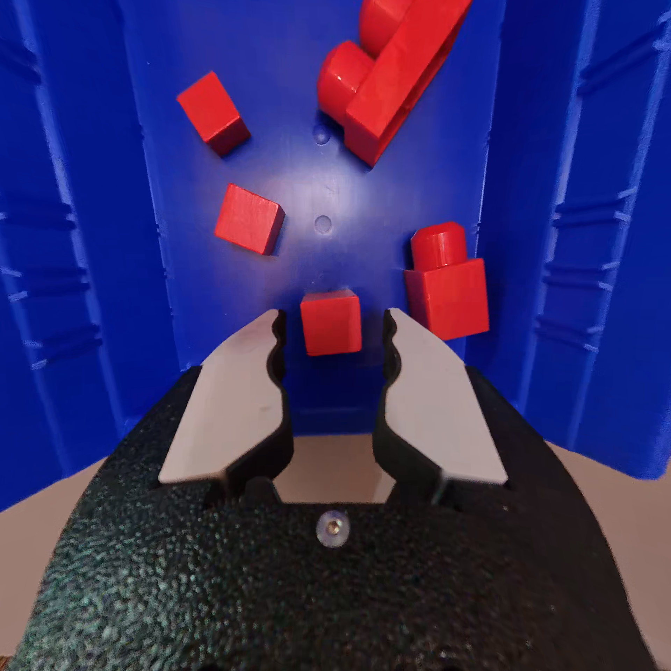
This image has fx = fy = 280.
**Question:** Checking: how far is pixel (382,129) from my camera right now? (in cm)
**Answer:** 12.0 centimetres

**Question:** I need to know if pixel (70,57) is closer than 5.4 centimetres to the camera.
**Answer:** nope

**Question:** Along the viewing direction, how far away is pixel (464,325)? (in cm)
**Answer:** 14.7 centimetres

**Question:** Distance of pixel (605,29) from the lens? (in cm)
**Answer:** 9.8 centimetres

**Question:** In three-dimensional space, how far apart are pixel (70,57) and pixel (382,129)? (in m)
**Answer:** 0.122 metres

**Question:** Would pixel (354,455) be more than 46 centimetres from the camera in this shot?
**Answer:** nope

